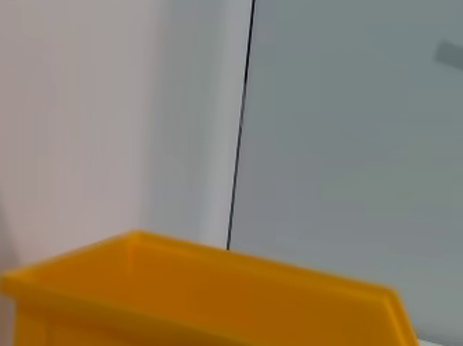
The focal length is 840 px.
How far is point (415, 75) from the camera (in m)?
0.773
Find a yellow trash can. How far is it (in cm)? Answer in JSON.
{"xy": [217, 311], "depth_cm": 53.3}
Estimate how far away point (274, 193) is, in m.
0.828
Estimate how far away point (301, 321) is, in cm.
51.2
